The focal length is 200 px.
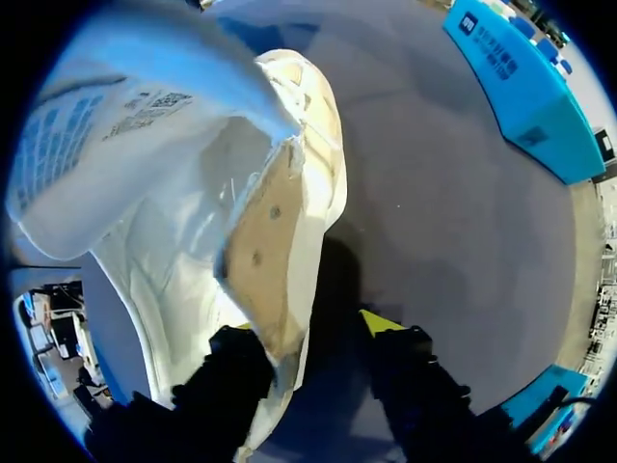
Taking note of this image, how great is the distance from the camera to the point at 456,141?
0.546 ft

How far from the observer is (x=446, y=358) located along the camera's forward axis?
14.7 centimetres

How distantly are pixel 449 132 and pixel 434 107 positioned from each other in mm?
36

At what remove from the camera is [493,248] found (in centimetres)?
15.7

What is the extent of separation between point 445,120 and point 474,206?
10.3cm

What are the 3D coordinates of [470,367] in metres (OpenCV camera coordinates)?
(0.168, 0.147, 0.145)

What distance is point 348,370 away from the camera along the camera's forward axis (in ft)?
0.480

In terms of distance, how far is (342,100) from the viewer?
0.553ft

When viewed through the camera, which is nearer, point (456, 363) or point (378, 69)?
point (456, 363)

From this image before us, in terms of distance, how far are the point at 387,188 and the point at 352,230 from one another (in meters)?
0.047

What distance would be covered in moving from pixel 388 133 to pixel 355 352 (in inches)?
7.74

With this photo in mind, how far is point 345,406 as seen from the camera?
14.2 centimetres

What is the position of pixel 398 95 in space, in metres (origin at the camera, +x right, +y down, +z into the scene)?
(0.084, -0.154, 0.170)

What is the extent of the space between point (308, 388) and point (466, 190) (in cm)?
23.9

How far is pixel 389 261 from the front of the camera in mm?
155

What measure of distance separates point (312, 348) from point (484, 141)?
0.295 meters

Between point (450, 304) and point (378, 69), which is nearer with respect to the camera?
point (450, 304)

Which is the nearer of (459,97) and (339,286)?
(339,286)

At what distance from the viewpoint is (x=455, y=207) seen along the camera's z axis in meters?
0.160

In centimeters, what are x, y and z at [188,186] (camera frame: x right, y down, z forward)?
(-10.9, -4.1, 13.6)

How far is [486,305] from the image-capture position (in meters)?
0.152
